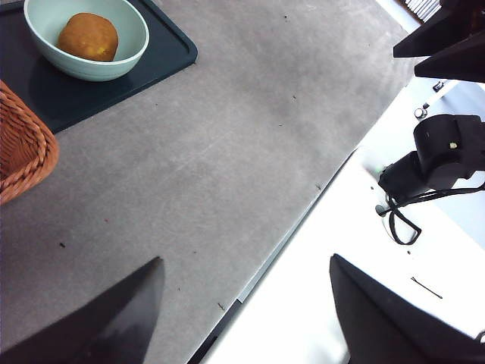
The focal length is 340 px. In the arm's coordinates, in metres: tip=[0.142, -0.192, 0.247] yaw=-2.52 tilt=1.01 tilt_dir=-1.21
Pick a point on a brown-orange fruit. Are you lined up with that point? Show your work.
Brown-orange fruit: pixel (88, 36)
Going straight down, the gripper lands at: (149, 355)
Gap right in the image: about -0.120 m
Gap up in the image: about 0.288 m
Image right, in the arm's axes = (cos(yaw), sin(yaw)) = (cos(-2.52), sin(-2.52)) = (-0.813, -0.582)
Image up, in the arm's axes = (-sin(yaw), cos(yaw)) = (0.582, -0.813)
Move = gap right * image right + gap up * image up = -0.120 * (-0.813, -0.582) + 0.288 * (0.582, -0.813) = (0.265, -0.164) m
Target = tip + move = (0.142, -0.192) + (0.265, -0.164) = (0.407, -0.356) m
Distance to move = sqrt(0.265^2 + (-0.164)^2) = 0.312 m
Lined up (within 0.02 m)? 0.312 >= 0.02, so no
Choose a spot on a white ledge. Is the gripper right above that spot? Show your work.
White ledge: pixel (364, 251)
Going straight down, the gripper lands at: (149, 355)
Gap right in the image: about 0.262 m
Gap up in the image: about 0.139 m
Image right, in the arm's axes = (cos(yaw), sin(yaw)) = (cos(-2.52), sin(-2.52)) = (-0.813, -0.582)
Image up, in the arm's axes = (-sin(yaw), cos(yaw)) = (0.582, -0.813)
Move = gap right * image right + gap up * image up = 0.262 * (-0.813, -0.582) + 0.139 * (0.582, -0.813) = (-0.132, -0.265) m
Target = tip + move = (0.142, -0.192) + (-0.132, -0.265) = (0.010, -0.457) m
Distance to move = sqrt((-0.132)^2 + (-0.265)^2) = 0.296 m
Lined up (within 0.02 m)? 0.296 >= 0.02, so no
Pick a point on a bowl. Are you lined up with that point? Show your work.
Bowl: pixel (114, 67)
Going straight down, the gripper lands at: (149, 355)
Gap right in the image: about -0.086 m
Gap up in the image: about 0.252 m
Image right, in the arm's axes = (cos(yaw), sin(yaw)) = (cos(-2.52), sin(-2.52)) = (-0.813, -0.582)
Image up, in the arm's axes = (-sin(yaw), cos(yaw)) = (0.582, -0.813)
Move = gap right * image right + gap up * image up = -0.086 * (-0.813, -0.582) + 0.252 * (0.582, -0.813) = (0.217, -0.155) m
Target = tip + move = (0.142, -0.192) + (0.217, -0.155) = (0.359, -0.347) m
Distance to move = sqrt(0.217^2 + (-0.155)^2) = 0.267 m
Lined up (within 0.02 m)? 0.267 >= 0.02, so no
